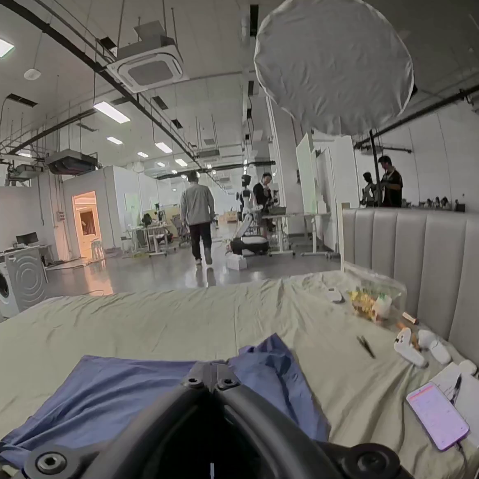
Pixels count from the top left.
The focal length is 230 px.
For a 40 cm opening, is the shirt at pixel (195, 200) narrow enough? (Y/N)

N

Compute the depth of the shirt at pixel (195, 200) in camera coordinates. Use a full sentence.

The camera is separated from the shirt at pixel (195, 200) by 384.0 cm.

